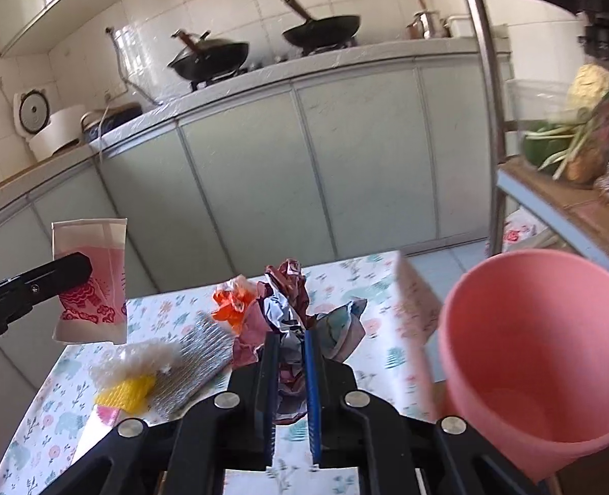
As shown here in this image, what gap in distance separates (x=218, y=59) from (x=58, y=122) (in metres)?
0.763

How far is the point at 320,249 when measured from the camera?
1149 mm

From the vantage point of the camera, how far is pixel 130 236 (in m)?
1.119

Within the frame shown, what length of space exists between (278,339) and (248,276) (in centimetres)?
112.3

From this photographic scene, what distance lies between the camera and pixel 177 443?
0.188 feet

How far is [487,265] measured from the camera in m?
0.277

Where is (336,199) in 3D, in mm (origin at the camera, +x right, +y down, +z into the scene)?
(108, -162, 1048)

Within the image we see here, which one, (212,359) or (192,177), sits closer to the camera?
(212,359)

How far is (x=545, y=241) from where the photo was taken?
18.80 inches

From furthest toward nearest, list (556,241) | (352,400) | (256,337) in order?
(556,241) → (256,337) → (352,400)

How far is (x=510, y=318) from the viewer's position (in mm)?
300

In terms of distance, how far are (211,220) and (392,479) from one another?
110.9 cm

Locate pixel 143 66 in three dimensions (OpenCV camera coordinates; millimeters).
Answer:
(-818, -950, 1271)

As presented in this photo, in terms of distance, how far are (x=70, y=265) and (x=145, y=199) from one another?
3.369ft

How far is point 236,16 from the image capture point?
117.1 centimetres

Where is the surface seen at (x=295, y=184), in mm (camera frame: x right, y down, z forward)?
(-29, -206, 1024)

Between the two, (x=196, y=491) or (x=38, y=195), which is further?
(x=38, y=195)

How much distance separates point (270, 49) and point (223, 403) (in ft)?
5.063

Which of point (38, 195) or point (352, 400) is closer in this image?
point (352, 400)

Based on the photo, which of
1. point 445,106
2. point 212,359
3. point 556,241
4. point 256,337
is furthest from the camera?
point 445,106

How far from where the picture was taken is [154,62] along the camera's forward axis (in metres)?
1.265

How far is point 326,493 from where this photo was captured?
17.2 cm

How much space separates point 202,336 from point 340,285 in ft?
0.564
